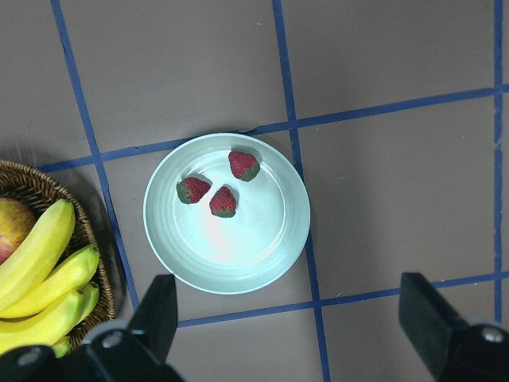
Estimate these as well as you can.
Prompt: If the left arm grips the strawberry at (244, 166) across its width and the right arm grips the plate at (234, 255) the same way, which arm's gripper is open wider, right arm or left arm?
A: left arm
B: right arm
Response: B

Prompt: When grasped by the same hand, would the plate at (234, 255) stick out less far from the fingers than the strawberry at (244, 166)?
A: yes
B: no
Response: B

